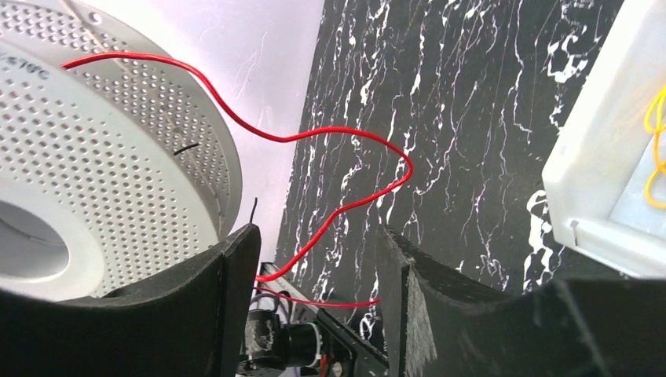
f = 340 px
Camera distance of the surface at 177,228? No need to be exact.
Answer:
about 15 centimetres
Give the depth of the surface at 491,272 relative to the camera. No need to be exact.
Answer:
about 31 centimetres
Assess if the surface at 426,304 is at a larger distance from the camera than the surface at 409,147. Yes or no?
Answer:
no
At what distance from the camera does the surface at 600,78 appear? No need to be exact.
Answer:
about 19 centimetres
